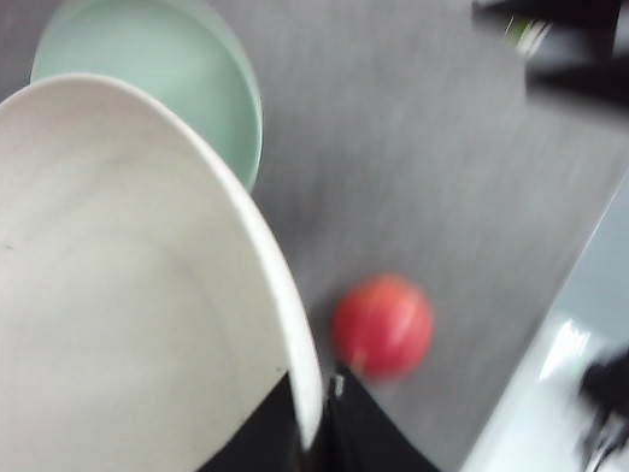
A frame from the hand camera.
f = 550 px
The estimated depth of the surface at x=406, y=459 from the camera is 3.3 inches.
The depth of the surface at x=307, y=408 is 4.1 inches.
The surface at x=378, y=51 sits 27.3 inches from the camera.
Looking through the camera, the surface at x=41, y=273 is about 8.1 inches away.
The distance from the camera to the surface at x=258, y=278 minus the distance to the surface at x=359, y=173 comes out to -17.3 inches.
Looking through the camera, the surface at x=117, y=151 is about 6.9 inches away.
